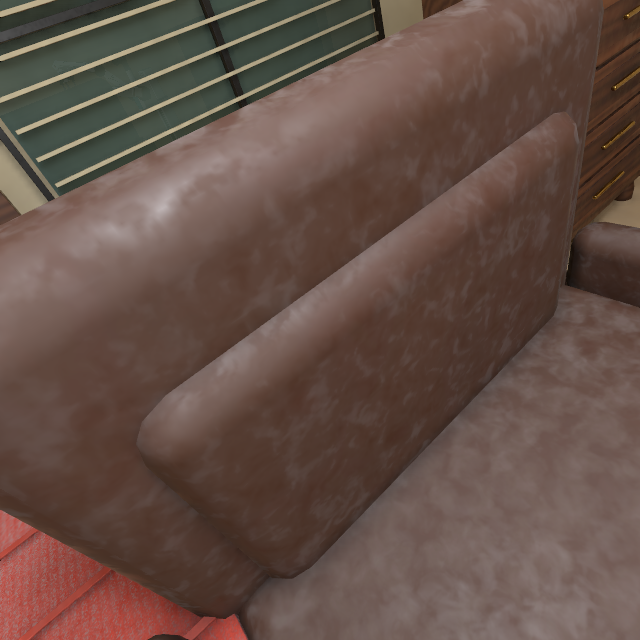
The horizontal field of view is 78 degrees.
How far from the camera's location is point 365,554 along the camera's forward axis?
0.64 metres

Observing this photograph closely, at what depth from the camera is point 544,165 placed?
0.62m

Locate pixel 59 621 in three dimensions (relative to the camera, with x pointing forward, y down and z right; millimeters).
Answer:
(719, 550, -475)

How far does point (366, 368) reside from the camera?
531 mm

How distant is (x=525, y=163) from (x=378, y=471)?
1.775 feet

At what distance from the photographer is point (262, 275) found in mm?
421

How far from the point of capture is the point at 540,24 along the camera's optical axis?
55.5 centimetres

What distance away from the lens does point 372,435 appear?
60.7 cm

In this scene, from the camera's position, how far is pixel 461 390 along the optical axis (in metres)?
0.74

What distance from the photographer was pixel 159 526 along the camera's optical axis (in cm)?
46.7

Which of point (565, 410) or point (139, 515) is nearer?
point (139, 515)

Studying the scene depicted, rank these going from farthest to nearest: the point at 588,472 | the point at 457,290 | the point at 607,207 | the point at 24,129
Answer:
the point at 607,207, the point at 24,129, the point at 588,472, the point at 457,290

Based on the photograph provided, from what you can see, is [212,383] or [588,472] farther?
[588,472]

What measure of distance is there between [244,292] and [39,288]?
6.93 inches

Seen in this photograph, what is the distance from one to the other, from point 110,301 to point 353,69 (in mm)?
371

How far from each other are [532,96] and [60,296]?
67.5 cm

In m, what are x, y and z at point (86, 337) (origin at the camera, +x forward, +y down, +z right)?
(0.336, 0.015, -0.199)

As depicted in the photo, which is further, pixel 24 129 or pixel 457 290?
pixel 24 129

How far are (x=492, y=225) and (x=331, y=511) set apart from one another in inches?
19.80

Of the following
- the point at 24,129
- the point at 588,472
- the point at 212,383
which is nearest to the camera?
the point at 212,383

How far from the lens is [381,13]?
2.43 metres

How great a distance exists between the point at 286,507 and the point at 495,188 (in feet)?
1.77

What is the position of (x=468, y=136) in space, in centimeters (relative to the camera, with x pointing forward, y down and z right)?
(53.8, -25.1, 20.3)
